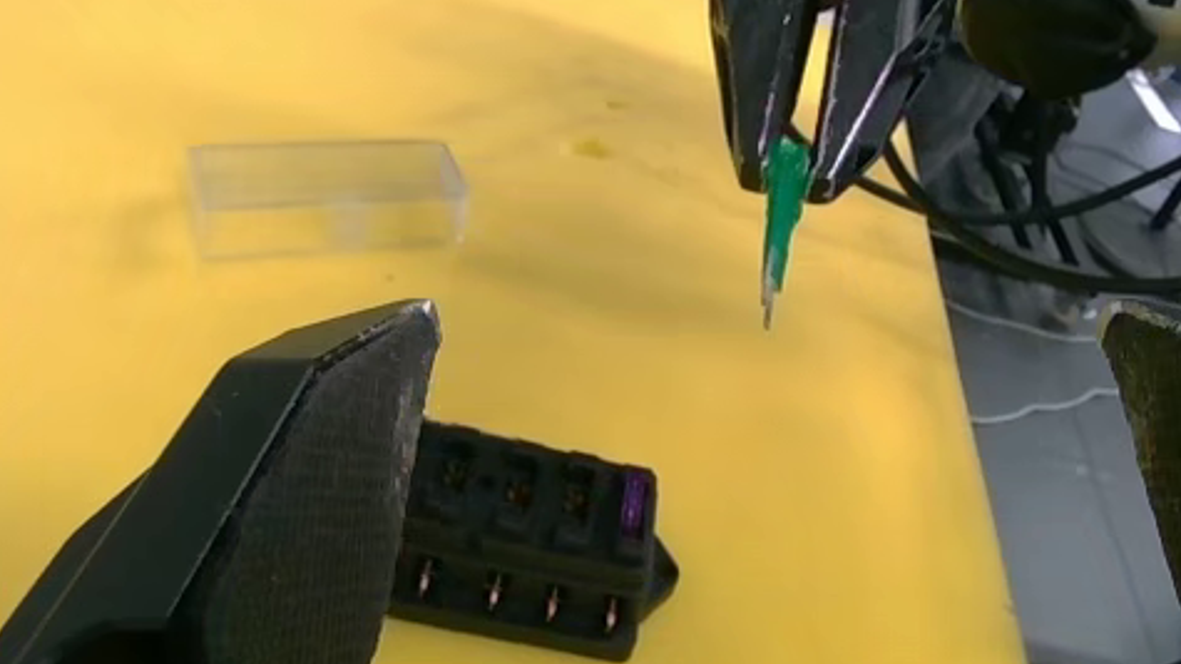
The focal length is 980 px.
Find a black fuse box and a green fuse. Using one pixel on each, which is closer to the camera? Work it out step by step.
Black fuse box: at (533, 545), depth: about 23.6 cm
Green fuse: at (786, 160), depth: about 11.6 cm
Compare the depths: 11.6 < 23.6
Closer to the camera: green fuse
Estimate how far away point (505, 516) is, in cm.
24.0
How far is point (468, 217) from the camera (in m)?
0.371
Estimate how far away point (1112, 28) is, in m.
0.282
